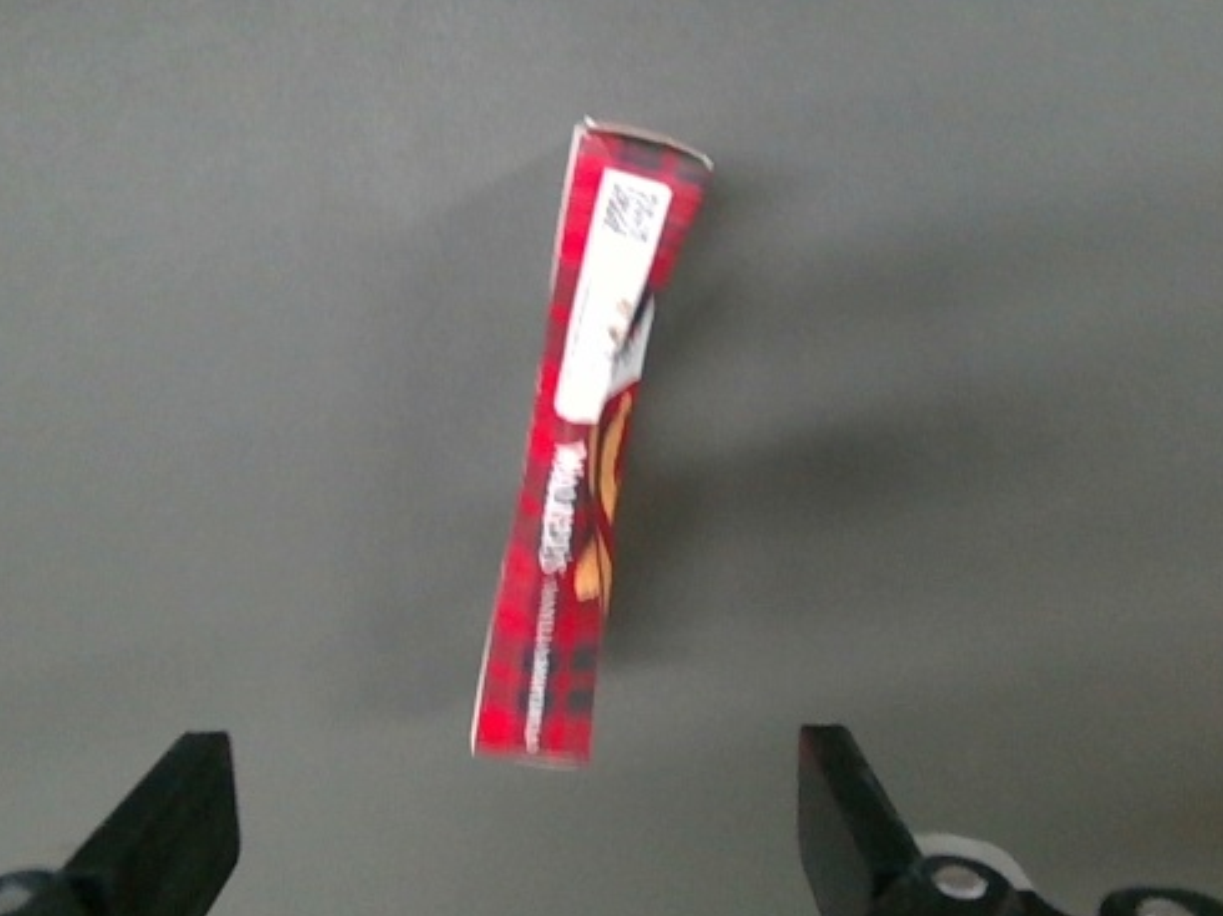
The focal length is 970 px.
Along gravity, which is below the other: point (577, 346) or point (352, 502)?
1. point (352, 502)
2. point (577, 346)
1. point (352, 502)
